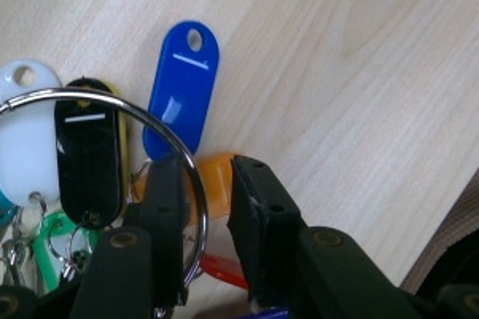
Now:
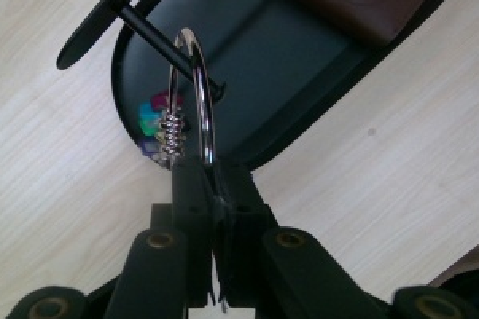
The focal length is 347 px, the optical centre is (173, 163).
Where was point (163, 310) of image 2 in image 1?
on the gripper
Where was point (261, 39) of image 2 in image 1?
out of view
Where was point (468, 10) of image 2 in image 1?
out of view
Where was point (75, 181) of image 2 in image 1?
out of view
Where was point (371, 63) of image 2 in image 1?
out of view
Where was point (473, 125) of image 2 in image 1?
out of view
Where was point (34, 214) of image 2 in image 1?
out of view
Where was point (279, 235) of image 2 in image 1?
on the gripper
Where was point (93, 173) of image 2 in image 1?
out of view
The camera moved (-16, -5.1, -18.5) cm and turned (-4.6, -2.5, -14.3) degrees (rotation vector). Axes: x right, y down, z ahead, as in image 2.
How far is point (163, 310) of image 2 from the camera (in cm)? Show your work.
Same point in image 1: it moves with the camera, so can't triangulate
Estimated depth ~ 5.3 cm
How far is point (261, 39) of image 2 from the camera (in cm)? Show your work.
Same point in image 1: out of view, so can't triangulate
Estimated depth ~ 27.5 cm
